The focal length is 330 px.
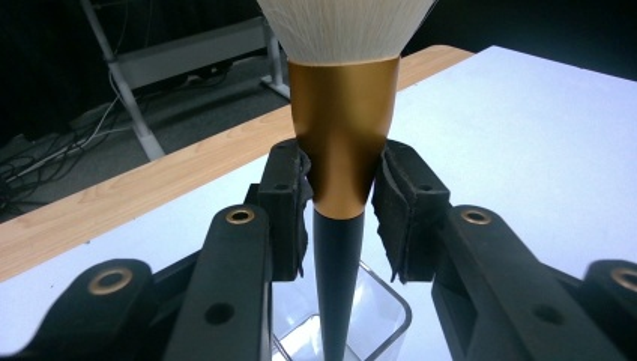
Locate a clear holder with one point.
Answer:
(376, 324)

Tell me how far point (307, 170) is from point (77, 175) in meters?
1.705

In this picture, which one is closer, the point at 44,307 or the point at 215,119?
the point at 44,307

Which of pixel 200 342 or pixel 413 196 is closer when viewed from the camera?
pixel 200 342

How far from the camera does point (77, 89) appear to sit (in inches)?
63.88

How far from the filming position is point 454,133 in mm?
347

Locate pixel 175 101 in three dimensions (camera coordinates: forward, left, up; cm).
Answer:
(186.3, 82.4, 45.4)

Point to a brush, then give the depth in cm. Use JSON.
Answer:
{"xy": [344, 136], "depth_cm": 9.2}

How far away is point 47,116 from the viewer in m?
1.611

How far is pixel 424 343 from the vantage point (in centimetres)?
18.8

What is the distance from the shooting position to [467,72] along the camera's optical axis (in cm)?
45.7

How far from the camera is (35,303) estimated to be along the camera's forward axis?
0.216 m

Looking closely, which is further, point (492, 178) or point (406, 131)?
point (406, 131)

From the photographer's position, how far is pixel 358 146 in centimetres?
9.5

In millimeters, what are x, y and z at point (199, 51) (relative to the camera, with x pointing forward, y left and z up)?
(1587, 585, 629)

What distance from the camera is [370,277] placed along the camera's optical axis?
0.114m

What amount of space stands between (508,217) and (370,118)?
0.717 ft

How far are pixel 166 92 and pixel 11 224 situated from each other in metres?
1.855

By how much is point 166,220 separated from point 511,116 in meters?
0.374
